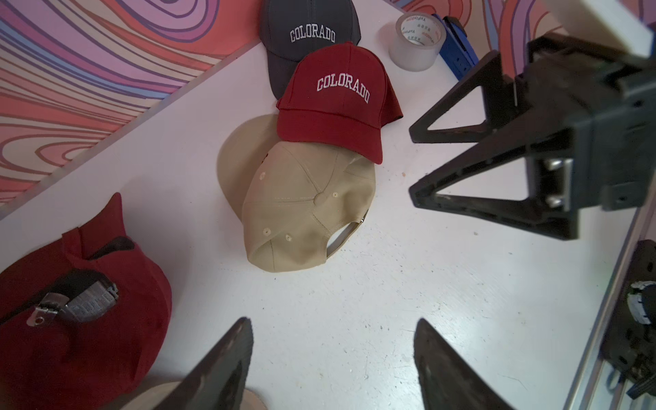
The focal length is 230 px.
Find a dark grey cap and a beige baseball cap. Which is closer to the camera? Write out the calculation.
Dark grey cap: pixel (301, 26), depth ≈ 38.3 cm
Beige baseball cap: pixel (306, 195), depth ≈ 25.8 cm
Compare the depths: 25.8 < 38.3
Closer to the camera: beige baseball cap
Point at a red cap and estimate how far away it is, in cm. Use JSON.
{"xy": [338, 103], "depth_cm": 32.2}
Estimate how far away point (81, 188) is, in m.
0.346
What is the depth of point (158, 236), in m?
0.327
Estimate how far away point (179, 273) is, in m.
0.311
